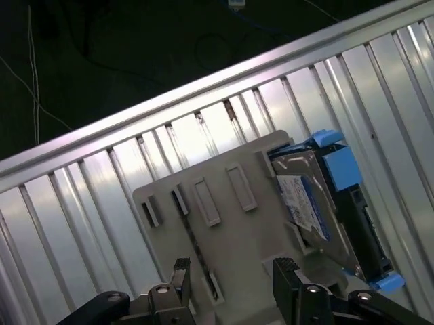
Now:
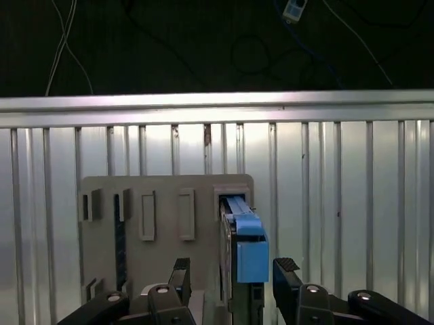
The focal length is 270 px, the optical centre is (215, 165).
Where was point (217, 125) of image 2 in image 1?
[235, 98]
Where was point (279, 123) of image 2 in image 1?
[288, 75]
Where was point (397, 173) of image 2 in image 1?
[408, 79]
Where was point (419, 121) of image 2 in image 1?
[409, 26]
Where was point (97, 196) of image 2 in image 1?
[153, 202]
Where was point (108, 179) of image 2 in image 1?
[156, 184]
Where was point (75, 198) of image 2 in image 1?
[131, 213]
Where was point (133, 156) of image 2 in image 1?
[170, 155]
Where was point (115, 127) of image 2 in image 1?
[144, 135]
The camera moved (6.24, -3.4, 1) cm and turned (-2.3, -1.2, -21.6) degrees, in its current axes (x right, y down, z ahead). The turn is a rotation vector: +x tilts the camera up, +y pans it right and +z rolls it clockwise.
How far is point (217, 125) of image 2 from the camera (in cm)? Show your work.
Same point in image 1: (235, 98)
Lens distortion: small
Without the rotation = (235, 98) rotated by (2.3, 1.2, 21.6) degrees = (266, 100)
Shift in x = 266 - 217 = 49 px
Pixels from centre = 266 - 215 = 51 px
Depth = (focal length * move right - pixels from centre * move ahead) / shift = (270 * 6.24 - 51 * 1) / 49 = (1684.8 - 51) / 49 = 1633.8 / 49 = 33.3 cm
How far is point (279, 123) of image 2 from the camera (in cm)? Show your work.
Same point in image 1: (288, 75)
Lens distortion: small
Without the rotation = (288, 75) rotated by (2.3, 1.2, 21.6) degrees = (326, 97)
Shift in x = 326 - 279 = 47 px
Pixels from centre = 326 - 215 = 111 px
Depth = (focal length * move right - pixels from centre * move ahead) / shift = (270 * 6.24 - 111 * 1) / 47 = (1684.8 - 111) / 47 = 1573.8 / 47 = 33.5 cm
